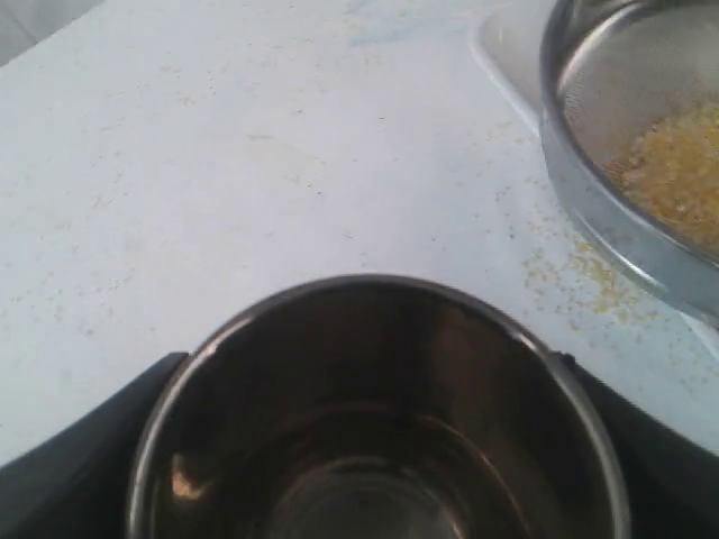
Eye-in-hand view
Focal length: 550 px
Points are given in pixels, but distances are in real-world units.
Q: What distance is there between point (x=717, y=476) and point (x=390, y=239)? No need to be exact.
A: 8 inches
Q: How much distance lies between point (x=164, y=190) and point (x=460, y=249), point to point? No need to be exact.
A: 7 inches
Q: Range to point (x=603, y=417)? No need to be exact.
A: 3 inches
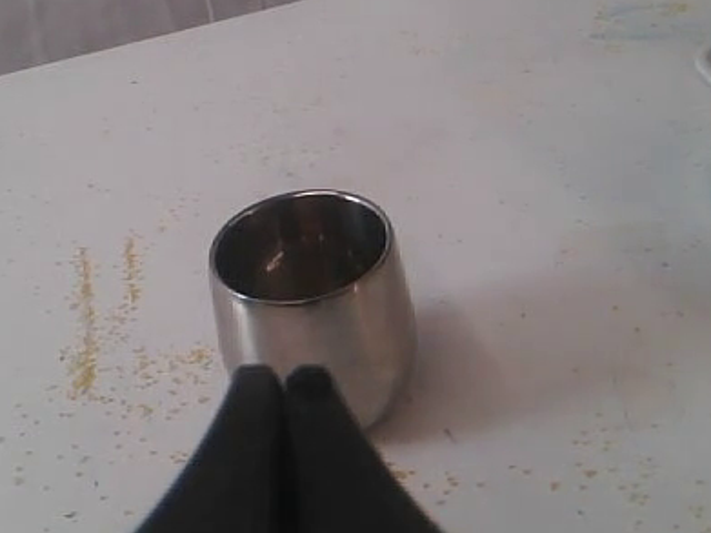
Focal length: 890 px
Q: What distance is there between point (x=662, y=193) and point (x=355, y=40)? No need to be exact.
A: 11 inches
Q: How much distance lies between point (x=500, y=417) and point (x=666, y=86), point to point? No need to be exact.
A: 10 inches
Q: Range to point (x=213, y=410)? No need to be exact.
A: 14 inches
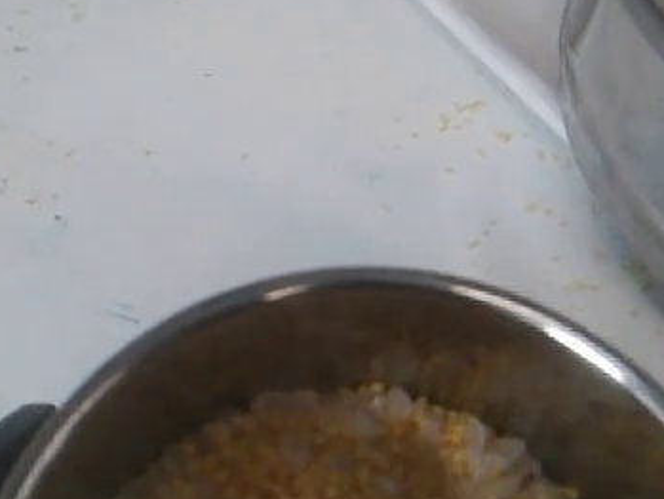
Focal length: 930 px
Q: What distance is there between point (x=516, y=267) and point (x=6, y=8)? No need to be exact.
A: 6 inches
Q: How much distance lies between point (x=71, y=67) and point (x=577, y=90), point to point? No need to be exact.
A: 5 inches
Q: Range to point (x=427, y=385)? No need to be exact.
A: 4 inches
